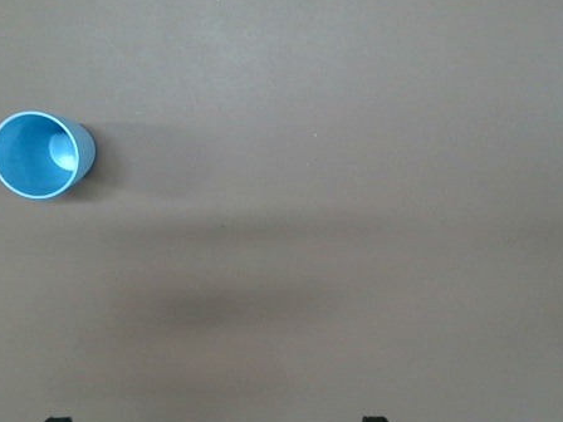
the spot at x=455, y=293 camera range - 61.1 cm
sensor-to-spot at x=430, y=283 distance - 60.5 cm
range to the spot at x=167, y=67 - 52.3 cm
